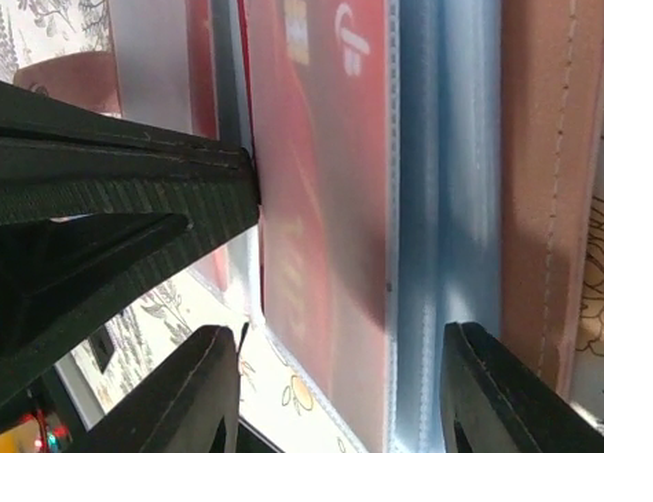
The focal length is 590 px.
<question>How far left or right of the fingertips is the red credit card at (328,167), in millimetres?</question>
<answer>left by 4</answer>
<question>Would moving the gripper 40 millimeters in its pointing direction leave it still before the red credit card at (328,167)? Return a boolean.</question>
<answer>False</answer>
